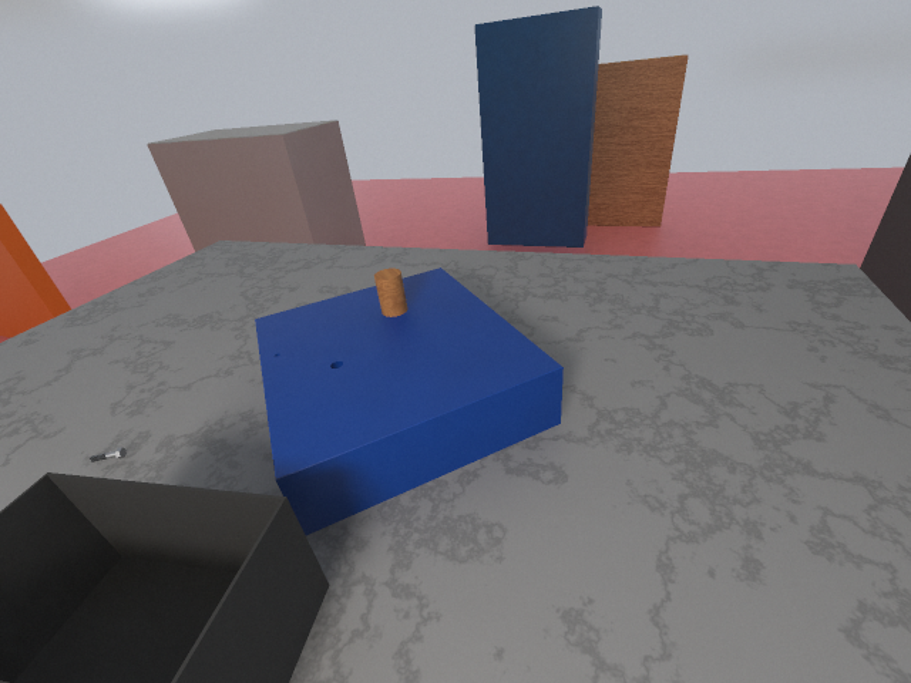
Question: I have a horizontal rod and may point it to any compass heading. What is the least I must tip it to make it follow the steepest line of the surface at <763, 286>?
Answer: 0 degrees

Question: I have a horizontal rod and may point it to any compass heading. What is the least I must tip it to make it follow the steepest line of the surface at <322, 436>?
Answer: 0 degrees

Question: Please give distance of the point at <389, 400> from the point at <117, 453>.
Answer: 9.2 in

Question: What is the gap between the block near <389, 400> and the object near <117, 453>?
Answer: 4.7 in

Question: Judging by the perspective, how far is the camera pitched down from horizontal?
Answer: 33 degrees

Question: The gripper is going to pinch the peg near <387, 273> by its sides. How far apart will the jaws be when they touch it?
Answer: 0.9 in

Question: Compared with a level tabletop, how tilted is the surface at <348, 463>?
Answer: 90 degrees

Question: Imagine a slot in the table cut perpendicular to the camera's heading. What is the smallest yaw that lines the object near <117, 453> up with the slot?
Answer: 12 degrees

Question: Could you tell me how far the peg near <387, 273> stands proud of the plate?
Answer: 1.4 in

